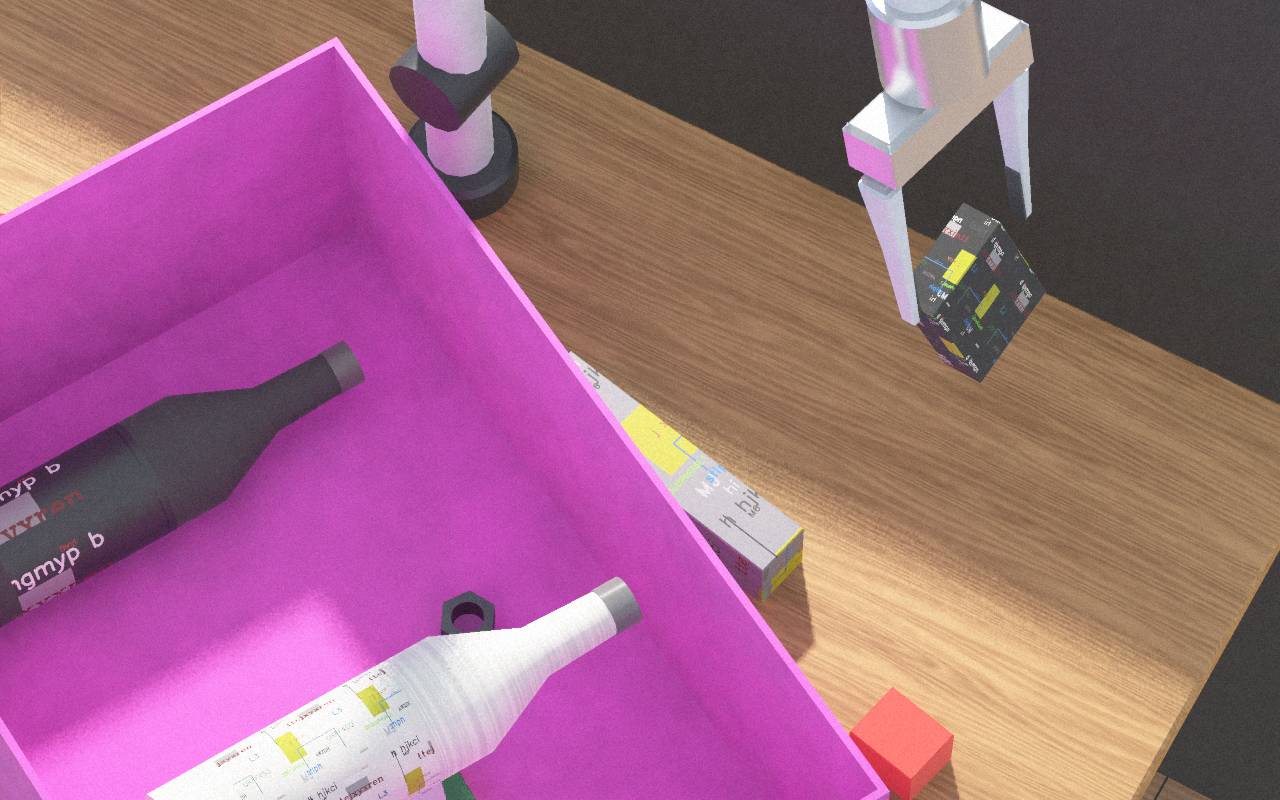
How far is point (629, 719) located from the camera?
2.765 m

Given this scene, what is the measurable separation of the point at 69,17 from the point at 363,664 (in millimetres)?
528

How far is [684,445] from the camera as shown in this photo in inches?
110.56

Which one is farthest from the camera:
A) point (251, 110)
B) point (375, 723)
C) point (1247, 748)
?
point (1247, 748)

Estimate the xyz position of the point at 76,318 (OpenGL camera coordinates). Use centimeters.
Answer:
(-35.5, 5.1, -282.2)

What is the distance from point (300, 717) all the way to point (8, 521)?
309 mm

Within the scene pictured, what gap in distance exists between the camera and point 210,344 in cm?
289.4

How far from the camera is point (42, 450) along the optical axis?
112.51 inches

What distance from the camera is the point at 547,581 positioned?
2811 millimetres

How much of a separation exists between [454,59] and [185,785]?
1.750ft

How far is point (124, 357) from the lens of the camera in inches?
113.78

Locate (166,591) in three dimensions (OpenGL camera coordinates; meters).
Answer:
(-0.297, -0.120, -2.809)

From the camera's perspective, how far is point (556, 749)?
2.756 meters

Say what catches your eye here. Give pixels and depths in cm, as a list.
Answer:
- block (902, 744): 272.0 cm

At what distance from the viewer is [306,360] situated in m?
2.888

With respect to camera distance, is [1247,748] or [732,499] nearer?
[732,499]

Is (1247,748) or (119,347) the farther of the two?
(1247,748)

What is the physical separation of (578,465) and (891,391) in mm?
250
